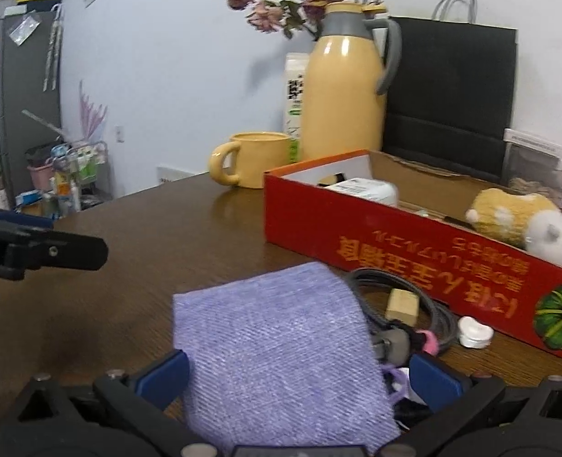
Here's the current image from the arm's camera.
Say whether point (354, 355) is located less than 30 centimeters from the camera that shot this. Yes or no? Answer: yes
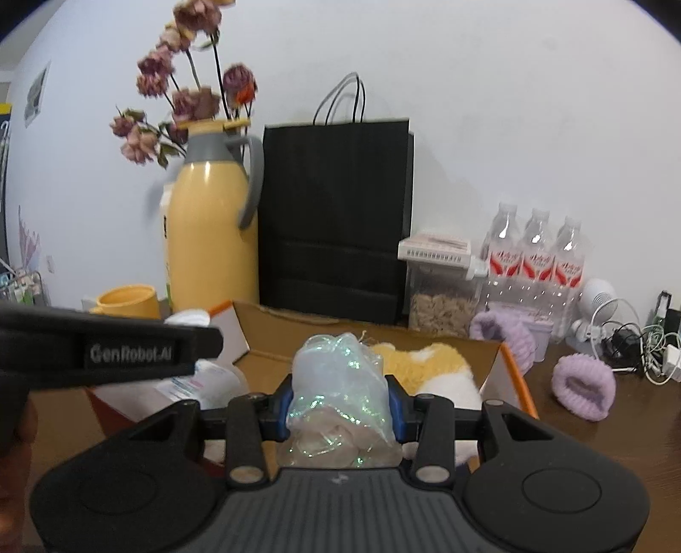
Say whether point (359, 516) is located less than 9.8 centimeters from the camera that shot this. Yes or no? Answer: yes
